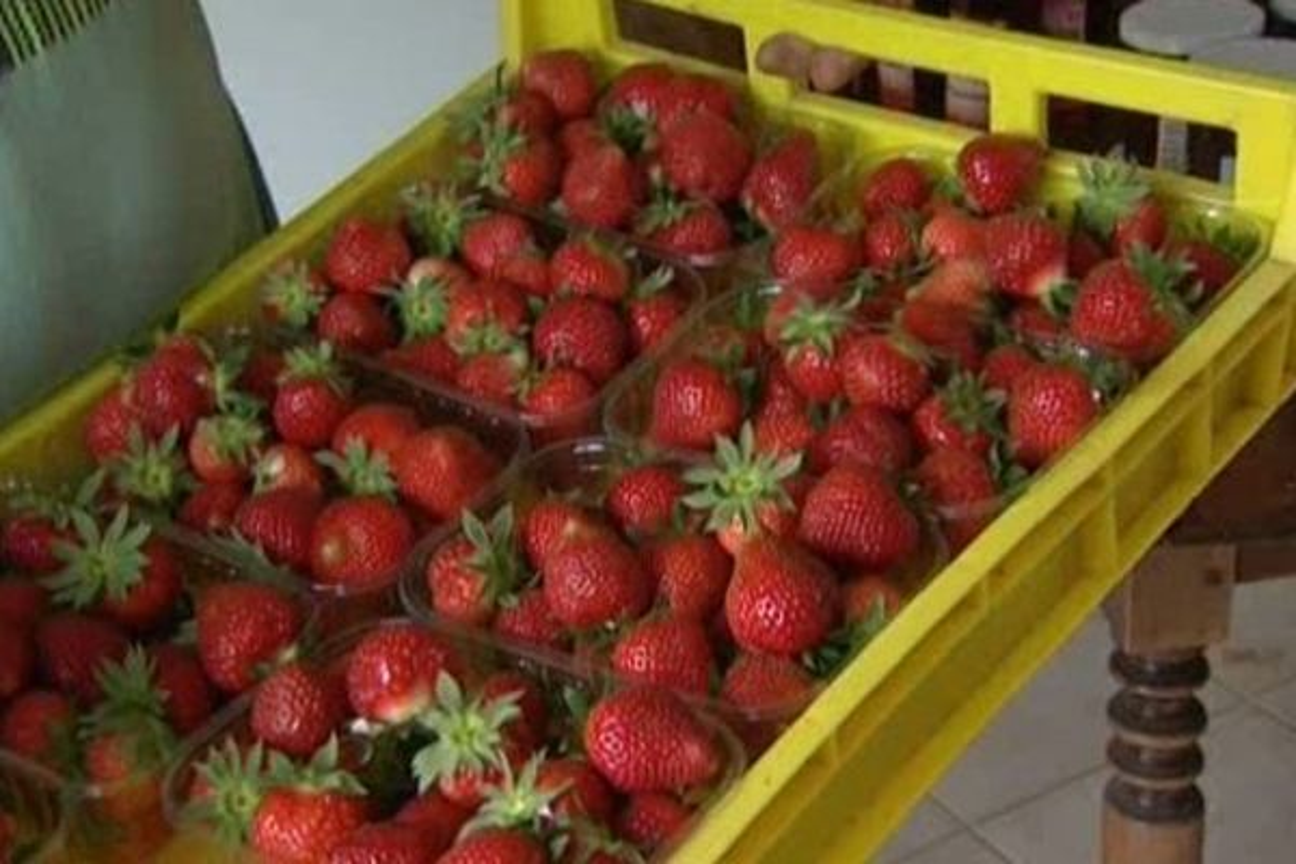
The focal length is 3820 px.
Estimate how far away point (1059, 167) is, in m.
1.422
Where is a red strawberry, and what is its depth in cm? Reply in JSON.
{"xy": [651, 744], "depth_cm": 112.7}
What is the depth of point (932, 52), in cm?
144.2
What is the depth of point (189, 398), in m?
1.309
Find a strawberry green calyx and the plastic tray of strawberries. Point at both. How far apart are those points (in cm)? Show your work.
Strawberry green calyx: at (132, 711), depth ≈ 117.5 cm
Plastic tray of strawberries: at (657, 582), depth ≈ 122.5 cm
Gap in the image plane ≈ 16.6 cm
Depth gap = 122.5 − 117.5 = 5.0 cm
Distance = √(gap in the image plane² + depth gap²) = √(16.6² + 5.0²) = 17.3 cm
